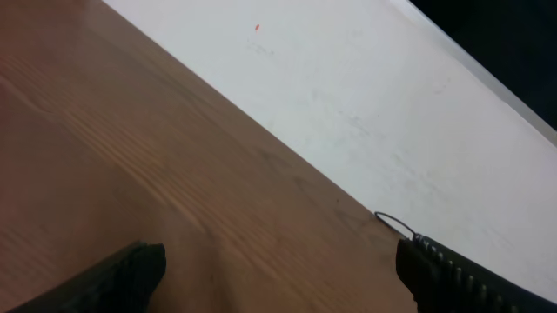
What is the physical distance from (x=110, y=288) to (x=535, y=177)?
2.553ft

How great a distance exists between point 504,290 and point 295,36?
581 mm

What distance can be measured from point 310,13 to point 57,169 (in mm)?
489

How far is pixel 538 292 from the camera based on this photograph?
696 millimetres

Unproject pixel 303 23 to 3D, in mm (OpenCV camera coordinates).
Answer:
(46, -265, 562)

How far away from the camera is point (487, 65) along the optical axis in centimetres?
53.9

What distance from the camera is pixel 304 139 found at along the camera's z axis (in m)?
0.658

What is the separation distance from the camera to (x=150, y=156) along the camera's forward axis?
384mm

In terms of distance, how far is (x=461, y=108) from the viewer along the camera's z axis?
0.563 metres

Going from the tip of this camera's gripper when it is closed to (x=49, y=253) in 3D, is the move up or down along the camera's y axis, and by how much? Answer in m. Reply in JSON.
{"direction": "down", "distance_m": 0.048}

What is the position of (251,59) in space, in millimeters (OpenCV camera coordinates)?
(-61, -210, 610)

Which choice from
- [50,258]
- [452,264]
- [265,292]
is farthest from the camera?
[265,292]

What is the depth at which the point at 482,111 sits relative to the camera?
1.829ft

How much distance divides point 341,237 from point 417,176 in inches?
9.79

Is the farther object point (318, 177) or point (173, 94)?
point (318, 177)

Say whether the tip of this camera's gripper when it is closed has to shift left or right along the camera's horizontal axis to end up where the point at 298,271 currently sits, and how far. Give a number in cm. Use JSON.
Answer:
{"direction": "right", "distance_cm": 2.6}

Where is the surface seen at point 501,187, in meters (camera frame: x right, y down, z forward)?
(0.483, 0.067, 0.611)

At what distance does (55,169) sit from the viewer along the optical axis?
0.291 m

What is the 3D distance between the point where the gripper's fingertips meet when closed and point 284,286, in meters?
0.301

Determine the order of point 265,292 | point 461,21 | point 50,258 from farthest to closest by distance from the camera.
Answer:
point 461,21 > point 265,292 > point 50,258

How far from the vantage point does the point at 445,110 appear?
57.2cm

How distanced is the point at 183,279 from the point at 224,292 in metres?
0.048

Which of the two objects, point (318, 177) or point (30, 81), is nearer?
point (30, 81)

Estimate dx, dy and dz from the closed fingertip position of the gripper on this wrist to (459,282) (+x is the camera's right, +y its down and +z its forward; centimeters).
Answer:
(4.4, -0.3, -2.8)

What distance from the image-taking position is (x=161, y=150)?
0.404 metres

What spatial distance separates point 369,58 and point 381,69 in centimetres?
3.4

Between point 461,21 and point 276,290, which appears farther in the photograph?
point 461,21
